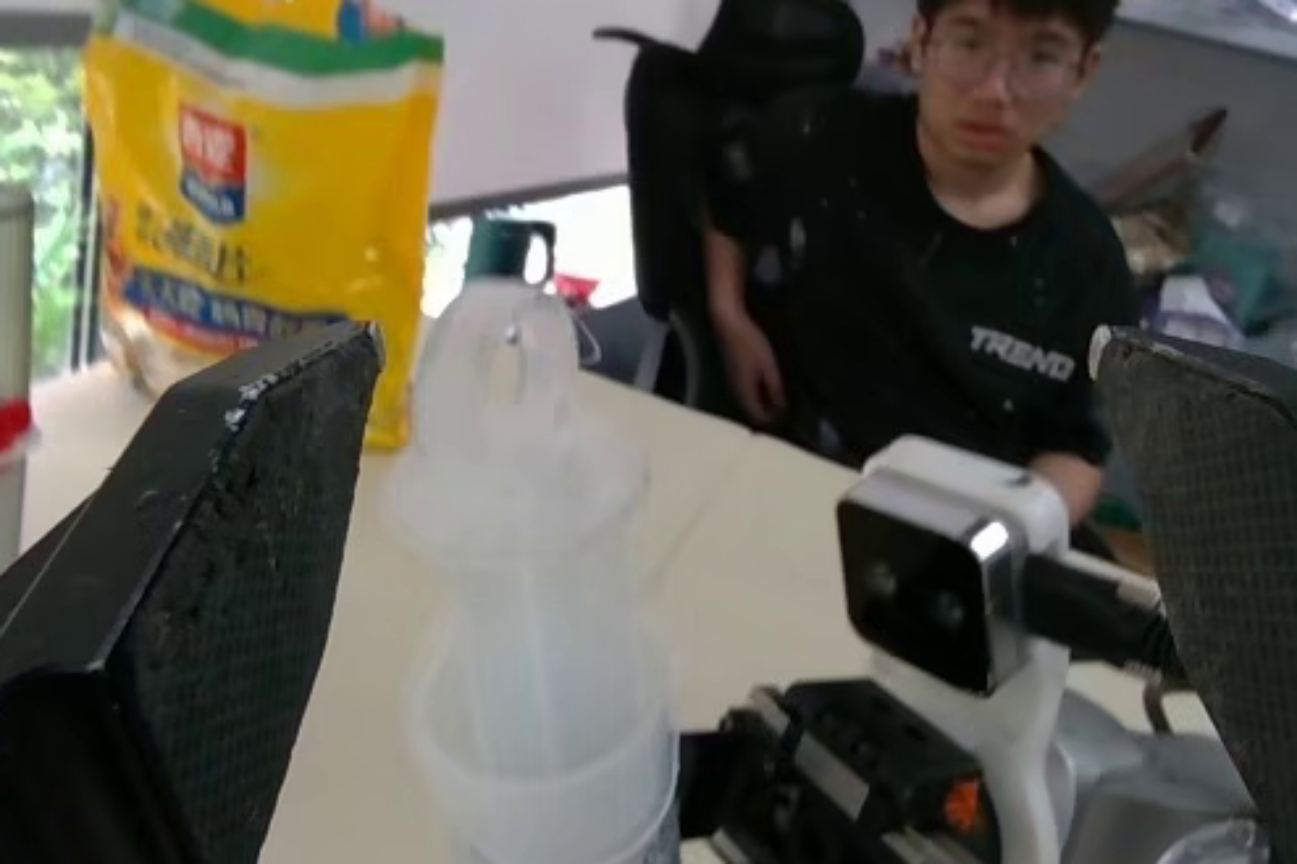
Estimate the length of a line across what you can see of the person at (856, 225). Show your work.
True size ≈ 43.7 cm
Opposite edges: (701, 236), (1102, 208)
Size in pixels = √((1102 - 701)² + (236 - 208)²) = 402 px
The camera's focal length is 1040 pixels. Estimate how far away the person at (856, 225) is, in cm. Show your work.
Distance from the camera = focal length · true size / size in pixels = 1040 · 43.7 / 402 = 113.1 cm
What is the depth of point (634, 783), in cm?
14.9
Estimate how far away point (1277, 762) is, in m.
0.07
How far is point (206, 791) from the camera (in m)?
0.07
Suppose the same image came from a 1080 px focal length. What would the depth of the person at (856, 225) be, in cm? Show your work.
Distance from the camera = focal length · true size / size in pixels = 1080 · 43.7 / 402 = 117.4 cm
